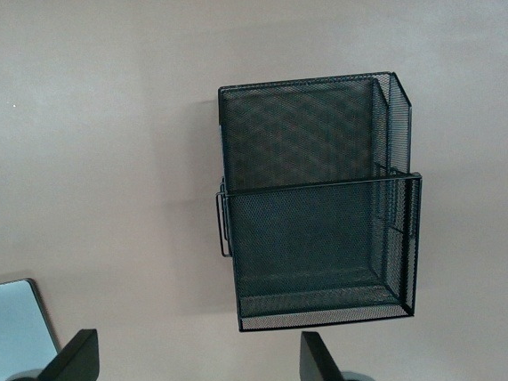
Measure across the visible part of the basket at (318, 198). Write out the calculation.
Real span ≈ 36.8 cm
Opposite edges: (309, 79), (330, 323)
Span in the image = √((330 - 309)² + (323 - 79)²) = 245 px
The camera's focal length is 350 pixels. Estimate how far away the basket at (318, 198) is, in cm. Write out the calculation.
Depth = focal length × real span / span in the image = 350 × 36.8 / 245 = 52.6 cm
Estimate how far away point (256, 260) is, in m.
0.61
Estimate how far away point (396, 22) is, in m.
0.52
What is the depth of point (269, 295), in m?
0.56
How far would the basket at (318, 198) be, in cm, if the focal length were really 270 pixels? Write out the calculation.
Depth = focal length × real span / span in the image = 270 × 36.8 / 245 = 40.6 cm
